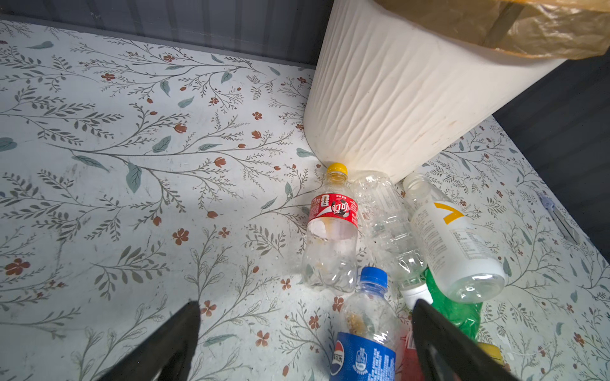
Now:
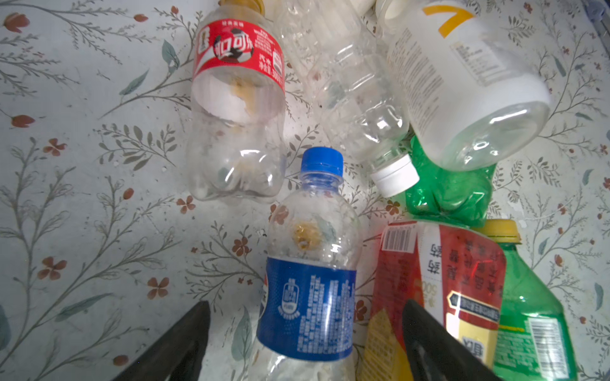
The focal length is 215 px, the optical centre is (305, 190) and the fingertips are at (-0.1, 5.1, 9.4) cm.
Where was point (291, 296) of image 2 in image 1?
[362, 359]
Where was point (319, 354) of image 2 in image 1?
out of view
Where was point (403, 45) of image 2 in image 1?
[423, 218]
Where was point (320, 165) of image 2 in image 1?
[373, 279]
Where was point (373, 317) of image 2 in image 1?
out of view
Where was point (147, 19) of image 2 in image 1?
[280, 169]
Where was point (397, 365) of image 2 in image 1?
out of view
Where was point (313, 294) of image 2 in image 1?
[375, 361]
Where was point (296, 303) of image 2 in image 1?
[365, 364]
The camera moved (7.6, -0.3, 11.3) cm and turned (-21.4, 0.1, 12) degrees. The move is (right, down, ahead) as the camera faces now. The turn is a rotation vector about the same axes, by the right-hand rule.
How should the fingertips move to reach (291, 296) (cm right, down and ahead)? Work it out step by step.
In image 1: (362, 359)
Lens distortion: small
With the camera's turn undone = (362, 359) rotated by (21.4, -0.1, -12) degrees = (372, 243)
Shift in x = 372 - 291 = 81 px
Pixels from centre = 372 - 305 = 67 px
Depth = (focal length * move right - pixels from centre * move ahead) / shift = (215 * 7.6 - 67 * 11.3) / 81 = (1634 - 757.1) / 81 = 876.9 / 81 = 10.8 cm
Right of the camera ~ -0.7 cm
Down from the camera ~ 5.0 cm
Offset = (right, down, depth) - fingertips = (-0.7, 5.0, 10.8) - (-0.1, 5.1, 9.4) = (-0.6, -0.1, 1.4) cm
Between the fingers? maybe
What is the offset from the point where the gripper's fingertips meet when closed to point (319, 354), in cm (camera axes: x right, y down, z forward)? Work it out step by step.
In image 1: out of view, so can't triangulate
Depth ~ 10.4 cm
Right of the camera ~ 0.7 cm
Down from the camera ~ 7.5 cm
Offset = (right, down, depth) - fingertips = (0.7, 7.5, 10.4) - (-0.1, 5.1, 9.4) = (0.8, 2.4, 1.0) cm
Between the fingers? no
